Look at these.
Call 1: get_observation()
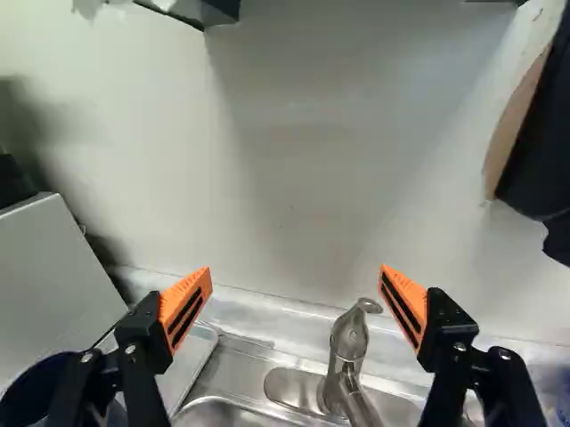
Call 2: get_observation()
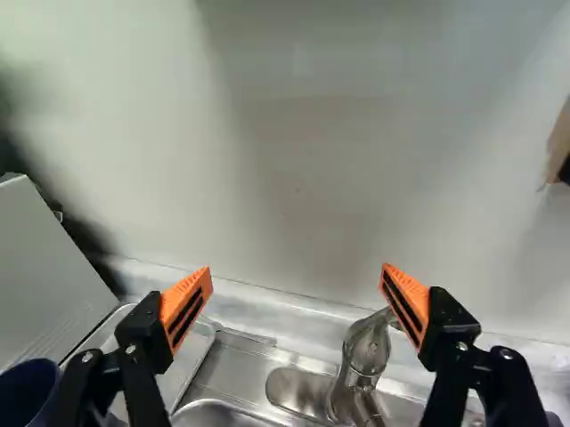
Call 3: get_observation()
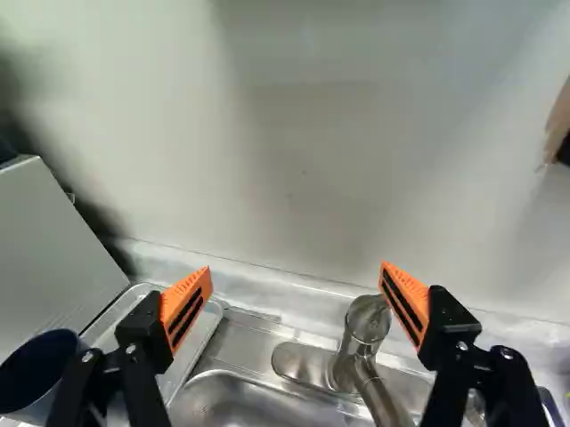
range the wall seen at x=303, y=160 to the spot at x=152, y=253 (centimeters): 39.8
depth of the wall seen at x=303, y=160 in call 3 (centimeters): 26.2
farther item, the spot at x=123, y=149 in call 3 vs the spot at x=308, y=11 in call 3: spot at x=123, y=149 in call 3
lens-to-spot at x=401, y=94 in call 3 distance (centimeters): 19.7
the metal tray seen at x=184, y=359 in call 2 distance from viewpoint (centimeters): 37.5
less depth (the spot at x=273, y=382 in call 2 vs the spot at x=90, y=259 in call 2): spot at x=273, y=382 in call 2
